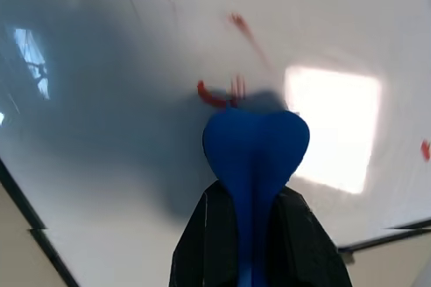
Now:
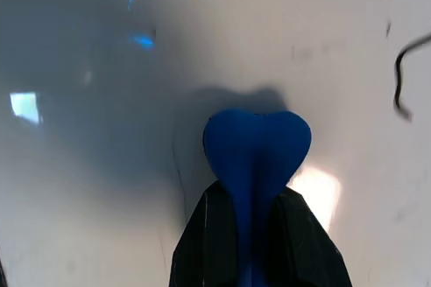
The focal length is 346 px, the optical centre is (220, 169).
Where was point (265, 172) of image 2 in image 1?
moved
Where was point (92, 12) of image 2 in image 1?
out of view
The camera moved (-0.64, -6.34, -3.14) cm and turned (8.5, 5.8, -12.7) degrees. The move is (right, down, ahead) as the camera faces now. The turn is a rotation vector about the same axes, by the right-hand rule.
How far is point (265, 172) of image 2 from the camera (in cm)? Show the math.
Match in image 1: it moved, so can't triangulate
Estimated depth ~ 10.7 cm
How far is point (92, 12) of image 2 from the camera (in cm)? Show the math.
Match in image 1: out of view, so can't triangulate
Estimated depth ~ 9.9 cm
